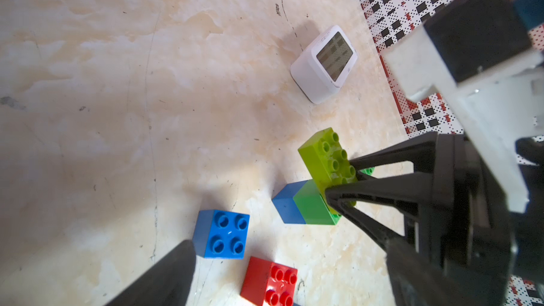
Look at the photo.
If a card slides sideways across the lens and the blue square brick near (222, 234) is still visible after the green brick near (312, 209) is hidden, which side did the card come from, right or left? right
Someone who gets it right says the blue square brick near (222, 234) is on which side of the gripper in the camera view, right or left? left
